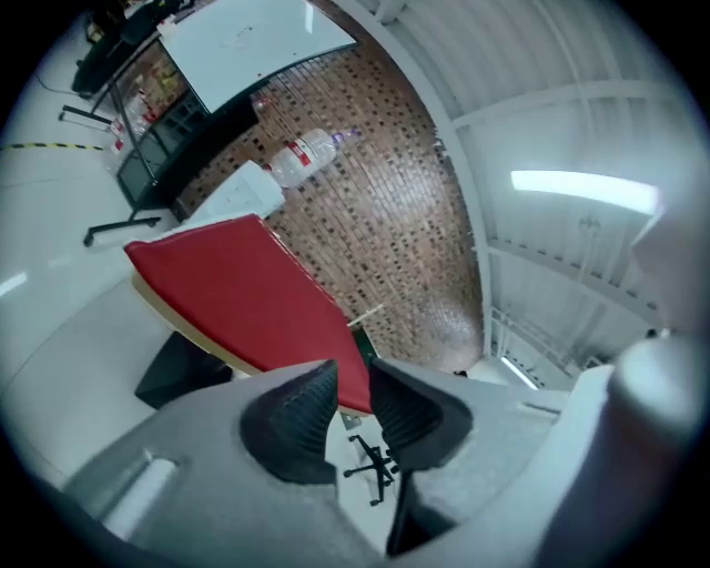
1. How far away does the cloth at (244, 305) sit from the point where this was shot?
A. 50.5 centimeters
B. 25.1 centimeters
B
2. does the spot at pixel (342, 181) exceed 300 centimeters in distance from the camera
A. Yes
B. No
B
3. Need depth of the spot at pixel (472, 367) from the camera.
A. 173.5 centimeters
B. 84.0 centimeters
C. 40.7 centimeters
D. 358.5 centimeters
D
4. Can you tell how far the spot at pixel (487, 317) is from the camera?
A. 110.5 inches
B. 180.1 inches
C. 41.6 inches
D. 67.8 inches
A
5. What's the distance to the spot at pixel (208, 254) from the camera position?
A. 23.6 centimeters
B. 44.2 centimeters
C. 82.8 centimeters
A
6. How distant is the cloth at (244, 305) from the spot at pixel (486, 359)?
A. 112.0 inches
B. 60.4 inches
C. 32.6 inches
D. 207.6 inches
D
